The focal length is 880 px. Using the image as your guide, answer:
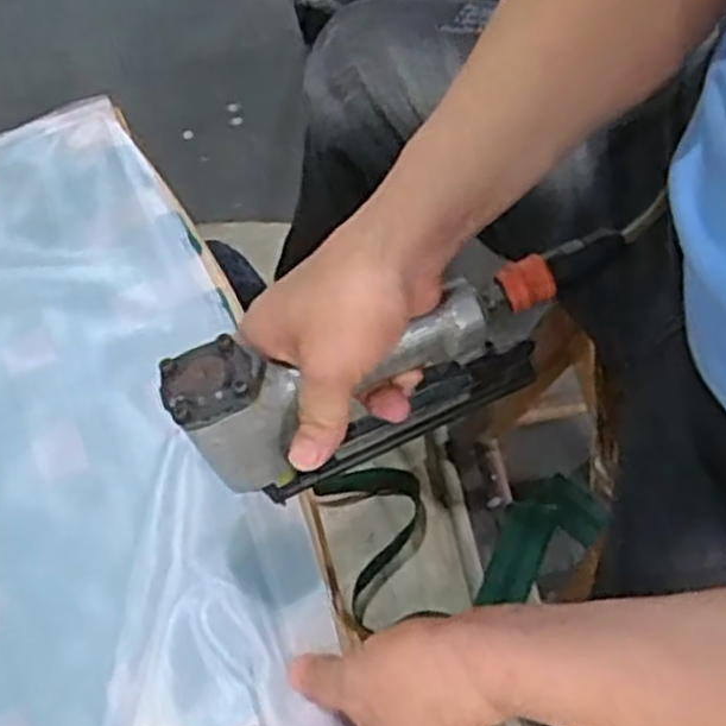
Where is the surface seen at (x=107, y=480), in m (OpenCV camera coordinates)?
(-0.165, 0.075, 0.585)

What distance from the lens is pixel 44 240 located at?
668 millimetres

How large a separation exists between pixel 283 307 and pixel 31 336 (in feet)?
0.89

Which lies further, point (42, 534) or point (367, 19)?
point (367, 19)

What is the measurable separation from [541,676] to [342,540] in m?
0.58

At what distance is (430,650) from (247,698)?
5.38 inches

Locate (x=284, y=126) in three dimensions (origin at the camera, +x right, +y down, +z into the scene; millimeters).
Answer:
(-116, -350, 1291)

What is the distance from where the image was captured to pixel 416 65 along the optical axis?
617 mm

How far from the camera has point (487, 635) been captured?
429 mm

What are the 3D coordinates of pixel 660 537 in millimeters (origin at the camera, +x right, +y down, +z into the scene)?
(152, 89, 452)

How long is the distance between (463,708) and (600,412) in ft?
0.72

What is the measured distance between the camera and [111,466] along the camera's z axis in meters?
0.59

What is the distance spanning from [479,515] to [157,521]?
51.0cm

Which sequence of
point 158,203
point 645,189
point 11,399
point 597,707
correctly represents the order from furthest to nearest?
point 158,203, point 11,399, point 645,189, point 597,707

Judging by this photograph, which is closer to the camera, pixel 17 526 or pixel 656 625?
pixel 656 625

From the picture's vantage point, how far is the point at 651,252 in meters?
0.51

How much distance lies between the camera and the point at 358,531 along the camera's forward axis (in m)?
0.98

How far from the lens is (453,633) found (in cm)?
43.8

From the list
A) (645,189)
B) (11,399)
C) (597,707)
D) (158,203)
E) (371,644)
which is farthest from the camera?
(158,203)

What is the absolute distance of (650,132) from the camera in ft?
1.70

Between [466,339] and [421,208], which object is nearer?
[421,208]

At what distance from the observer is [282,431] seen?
47.8 cm

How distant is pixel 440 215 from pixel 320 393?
4.22 inches
